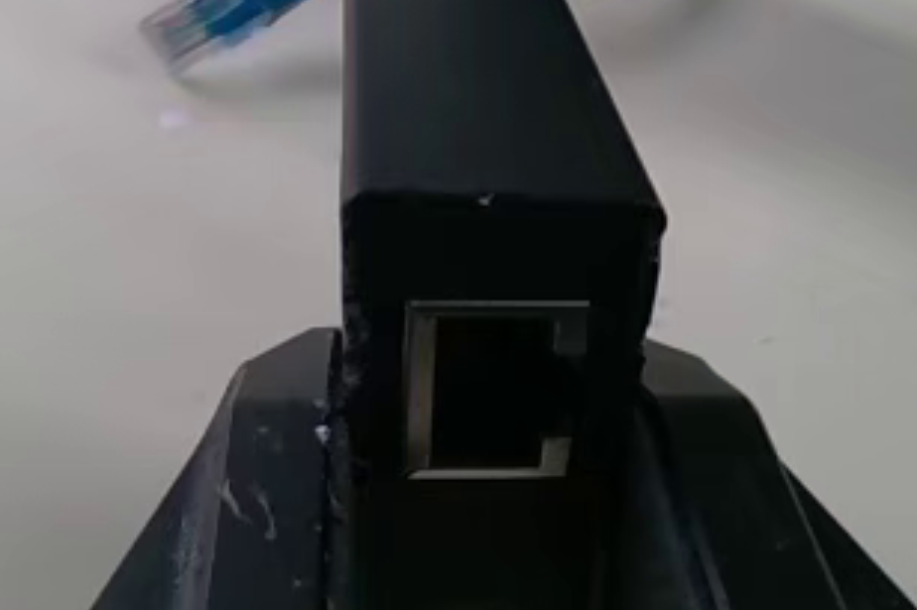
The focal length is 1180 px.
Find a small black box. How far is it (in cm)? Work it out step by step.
Position in the image: (504, 221)
Edge pixels: (340, 381), (635, 385)
Size in the image = √((635 - 340)² + (385 - 381)²) = 295 px
Actual size ≈ 1.9 cm
Depth = focal length × actual size / size in the image = 1180 × 1.9 / 295 = 7.6 cm
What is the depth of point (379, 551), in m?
0.081
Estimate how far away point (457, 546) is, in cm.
8.0
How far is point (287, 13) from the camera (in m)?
0.228
